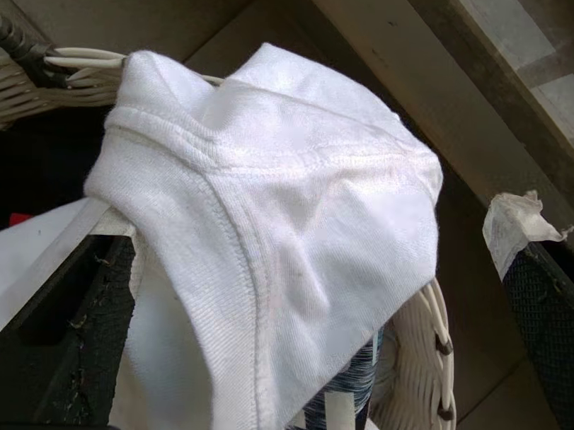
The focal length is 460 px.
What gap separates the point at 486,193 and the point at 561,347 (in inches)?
17.61

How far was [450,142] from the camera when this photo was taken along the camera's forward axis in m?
0.48

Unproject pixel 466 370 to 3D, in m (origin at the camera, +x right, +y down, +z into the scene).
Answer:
(0.239, 0.209, 0.616)

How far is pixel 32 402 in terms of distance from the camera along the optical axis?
0.06 m

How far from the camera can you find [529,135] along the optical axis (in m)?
0.35

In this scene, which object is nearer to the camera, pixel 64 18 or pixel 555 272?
pixel 555 272

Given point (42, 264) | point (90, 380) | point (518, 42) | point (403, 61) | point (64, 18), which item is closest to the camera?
point (90, 380)

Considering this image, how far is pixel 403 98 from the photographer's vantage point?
19.60 inches

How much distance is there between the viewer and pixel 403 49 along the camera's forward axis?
42.4cm

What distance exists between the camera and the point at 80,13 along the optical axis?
53.6 cm

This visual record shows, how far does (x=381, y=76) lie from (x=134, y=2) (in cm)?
30.0

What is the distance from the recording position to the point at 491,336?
0.61 metres

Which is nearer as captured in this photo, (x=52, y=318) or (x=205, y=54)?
(x=52, y=318)

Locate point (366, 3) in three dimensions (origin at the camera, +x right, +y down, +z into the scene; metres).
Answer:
(0.071, -0.189, 0.418)

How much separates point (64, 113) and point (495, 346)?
0.58 meters

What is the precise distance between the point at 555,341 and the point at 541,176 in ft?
1.14

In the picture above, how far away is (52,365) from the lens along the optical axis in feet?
0.23

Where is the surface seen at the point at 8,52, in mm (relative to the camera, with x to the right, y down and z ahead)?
(-131, -77, 218)

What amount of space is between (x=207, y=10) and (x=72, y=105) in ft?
1.11

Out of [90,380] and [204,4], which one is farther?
[204,4]

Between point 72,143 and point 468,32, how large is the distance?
0.27m

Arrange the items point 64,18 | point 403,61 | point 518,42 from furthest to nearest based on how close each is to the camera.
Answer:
1. point 64,18
2. point 403,61
3. point 518,42

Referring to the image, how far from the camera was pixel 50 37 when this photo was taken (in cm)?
53.3
